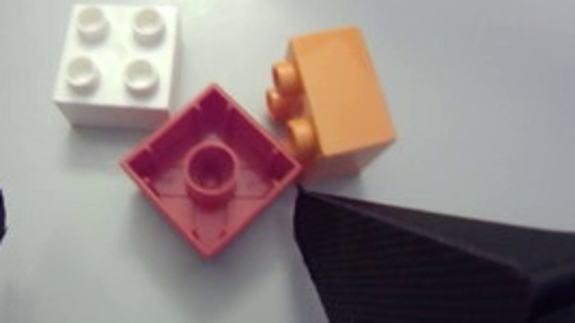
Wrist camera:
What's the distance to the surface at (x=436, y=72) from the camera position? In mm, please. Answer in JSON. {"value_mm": 157}
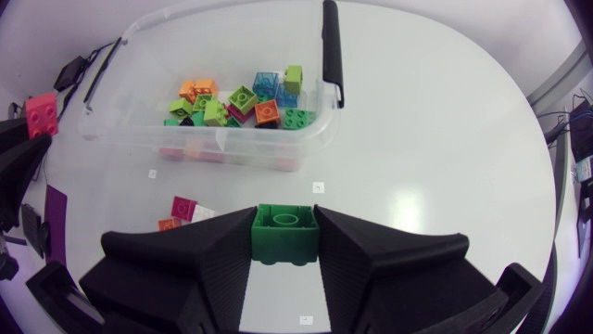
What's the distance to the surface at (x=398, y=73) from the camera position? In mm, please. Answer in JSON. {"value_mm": 331}
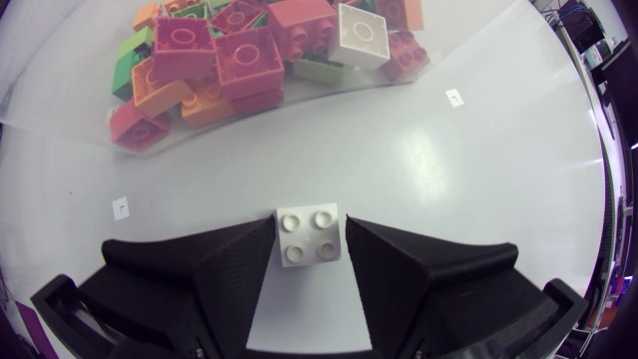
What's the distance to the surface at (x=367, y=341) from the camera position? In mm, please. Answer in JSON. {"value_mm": 116}
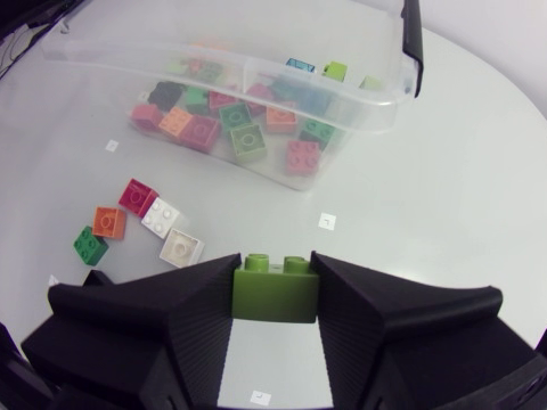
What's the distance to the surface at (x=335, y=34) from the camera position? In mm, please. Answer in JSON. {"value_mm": 233}
